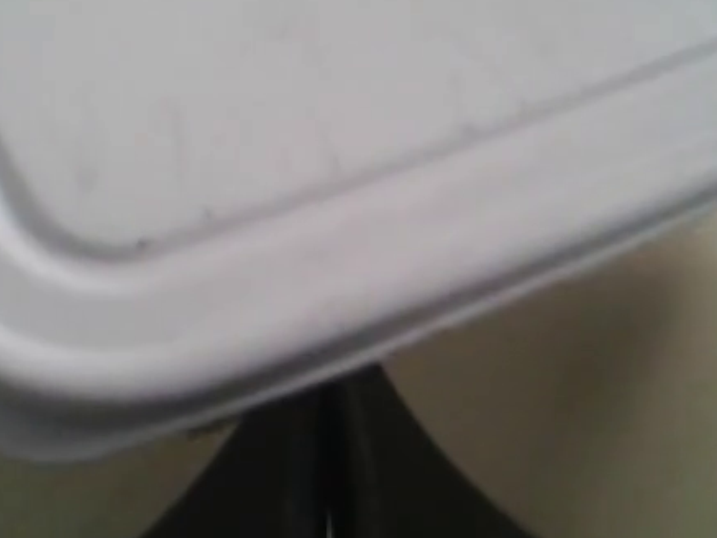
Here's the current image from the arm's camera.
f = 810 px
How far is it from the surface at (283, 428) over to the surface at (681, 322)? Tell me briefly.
roughly 9.2 centimetres
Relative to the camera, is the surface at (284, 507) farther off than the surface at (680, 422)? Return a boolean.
False
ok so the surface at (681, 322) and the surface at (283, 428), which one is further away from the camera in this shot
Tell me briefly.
It's the surface at (681, 322).
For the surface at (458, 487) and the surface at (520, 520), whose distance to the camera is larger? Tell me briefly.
The farther one is the surface at (520, 520).
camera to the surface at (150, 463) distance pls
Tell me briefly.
Approximately 13.3 centimetres.
